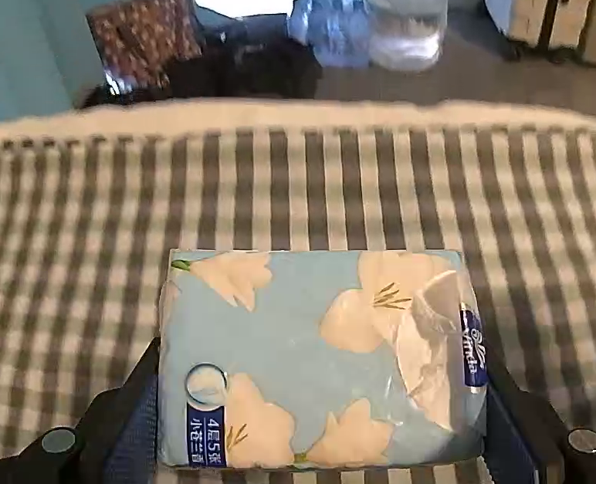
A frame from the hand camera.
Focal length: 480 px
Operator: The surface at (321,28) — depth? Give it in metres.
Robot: Around 1.279 metres.
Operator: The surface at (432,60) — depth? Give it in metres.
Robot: Around 1.310 metres.
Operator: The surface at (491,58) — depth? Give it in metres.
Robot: Around 1.379 metres.
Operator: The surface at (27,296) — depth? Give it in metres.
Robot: Around 0.223 metres.
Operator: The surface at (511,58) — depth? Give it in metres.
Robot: Around 1.370 metres.
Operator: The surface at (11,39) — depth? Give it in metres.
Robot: Around 0.772 metres.
